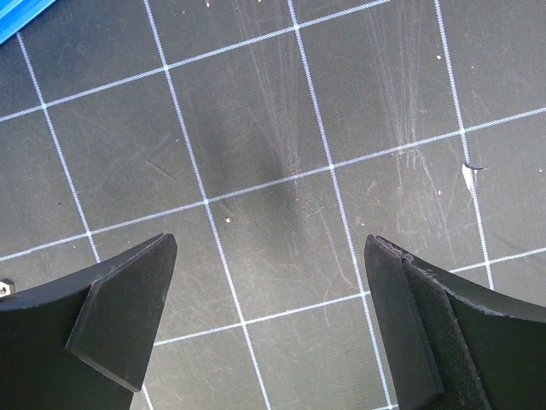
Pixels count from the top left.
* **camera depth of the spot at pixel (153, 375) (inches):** 11.6
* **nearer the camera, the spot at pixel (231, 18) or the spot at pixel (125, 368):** spot at pixel (125, 368)
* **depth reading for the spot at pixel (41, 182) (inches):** 10.8
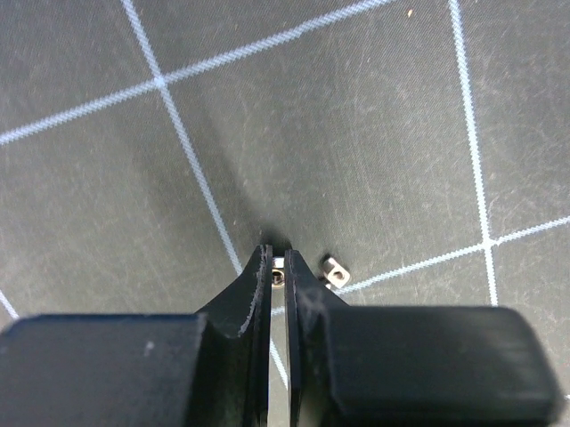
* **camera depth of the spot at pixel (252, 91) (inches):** 5.1
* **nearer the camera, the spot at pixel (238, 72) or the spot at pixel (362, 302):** spot at pixel (238, 72)
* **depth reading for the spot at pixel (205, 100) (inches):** 5.2
